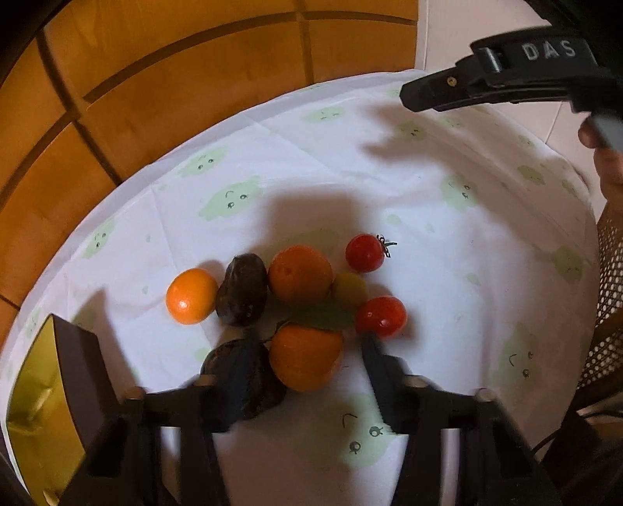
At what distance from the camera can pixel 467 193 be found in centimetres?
19.7

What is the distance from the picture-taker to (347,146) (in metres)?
0.244

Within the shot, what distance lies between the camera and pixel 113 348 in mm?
146

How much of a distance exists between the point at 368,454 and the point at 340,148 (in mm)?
281

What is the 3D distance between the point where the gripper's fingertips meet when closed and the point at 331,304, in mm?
32

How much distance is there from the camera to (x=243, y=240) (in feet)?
0.619

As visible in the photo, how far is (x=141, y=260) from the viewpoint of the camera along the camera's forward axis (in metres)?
0.189

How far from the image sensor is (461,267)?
0.520 ft

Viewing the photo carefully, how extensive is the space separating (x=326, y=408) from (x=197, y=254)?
0.153m

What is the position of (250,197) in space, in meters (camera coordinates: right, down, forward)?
(-0.055, -0.070, 0.214)

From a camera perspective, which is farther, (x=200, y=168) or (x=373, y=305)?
(x=200, y=168)

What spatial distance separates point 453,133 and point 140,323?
1.439 feet

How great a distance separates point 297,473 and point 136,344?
0.494 ft

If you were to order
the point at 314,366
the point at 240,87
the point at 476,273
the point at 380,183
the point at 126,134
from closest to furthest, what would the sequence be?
the point at 314,366
the point at 476,273
the point at 380,183
the point at 126,134
the point at 240,87

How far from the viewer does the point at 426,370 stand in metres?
0.127

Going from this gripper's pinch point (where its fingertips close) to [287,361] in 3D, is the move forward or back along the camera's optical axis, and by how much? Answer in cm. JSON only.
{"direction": "back", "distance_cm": 2.4}

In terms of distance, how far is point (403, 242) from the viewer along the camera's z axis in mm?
175

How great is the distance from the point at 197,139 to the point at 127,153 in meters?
0.119

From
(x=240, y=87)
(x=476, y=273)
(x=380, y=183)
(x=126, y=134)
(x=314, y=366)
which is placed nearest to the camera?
(x=314, y=366)

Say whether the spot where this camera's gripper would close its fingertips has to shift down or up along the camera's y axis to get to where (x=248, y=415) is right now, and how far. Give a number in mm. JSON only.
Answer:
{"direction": "down", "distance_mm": 42}

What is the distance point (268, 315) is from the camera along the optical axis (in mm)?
155

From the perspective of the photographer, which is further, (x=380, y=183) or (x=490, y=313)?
(x=380, y=183)

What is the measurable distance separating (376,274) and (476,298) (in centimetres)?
8.0

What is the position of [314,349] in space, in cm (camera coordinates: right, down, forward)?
(0.2, 3.5, 10.4)

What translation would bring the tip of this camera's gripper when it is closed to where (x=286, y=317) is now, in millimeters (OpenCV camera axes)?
(-15, -5, 23)

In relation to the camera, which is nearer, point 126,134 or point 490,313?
point 490,313

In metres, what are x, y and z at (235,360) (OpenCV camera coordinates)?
(-0.030, 0.036, 0.090)
